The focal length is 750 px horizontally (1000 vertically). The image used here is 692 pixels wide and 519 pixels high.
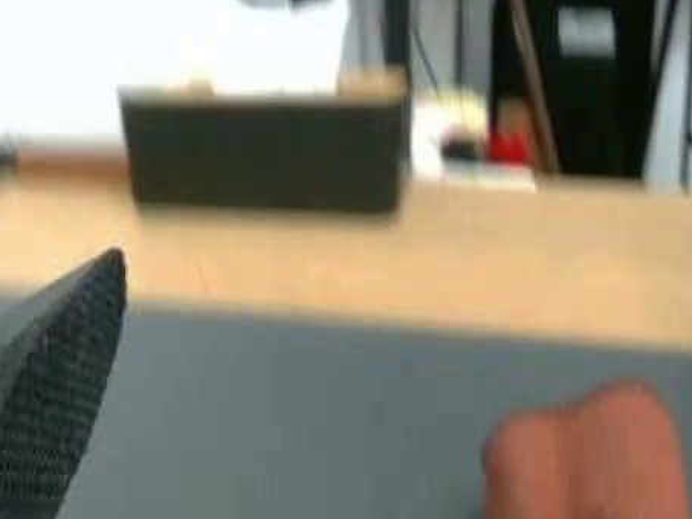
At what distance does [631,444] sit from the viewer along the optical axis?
0.224 m

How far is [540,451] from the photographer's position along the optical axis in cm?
24.0

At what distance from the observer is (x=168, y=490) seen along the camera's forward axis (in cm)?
35.4

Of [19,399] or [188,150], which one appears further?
[188,150]

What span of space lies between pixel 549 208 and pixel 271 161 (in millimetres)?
234

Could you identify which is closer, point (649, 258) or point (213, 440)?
point (213, 440)

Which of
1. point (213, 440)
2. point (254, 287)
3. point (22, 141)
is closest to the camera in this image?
point (213, 440)

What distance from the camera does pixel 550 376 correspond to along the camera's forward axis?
40.9 centimetres

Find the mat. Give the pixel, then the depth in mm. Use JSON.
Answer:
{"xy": [274, 490], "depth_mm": 349}

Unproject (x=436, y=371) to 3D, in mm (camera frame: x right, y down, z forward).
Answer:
(51, 48, 421)

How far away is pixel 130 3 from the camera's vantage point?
2.993 feet

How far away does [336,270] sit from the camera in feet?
1.769

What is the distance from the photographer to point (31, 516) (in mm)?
93

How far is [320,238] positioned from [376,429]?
0.731ft

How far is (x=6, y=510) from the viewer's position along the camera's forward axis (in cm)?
8.7

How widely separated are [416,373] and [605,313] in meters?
0.135

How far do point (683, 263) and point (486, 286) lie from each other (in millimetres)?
145

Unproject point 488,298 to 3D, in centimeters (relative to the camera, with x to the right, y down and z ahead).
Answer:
(9.4, 2.0, 49.2)
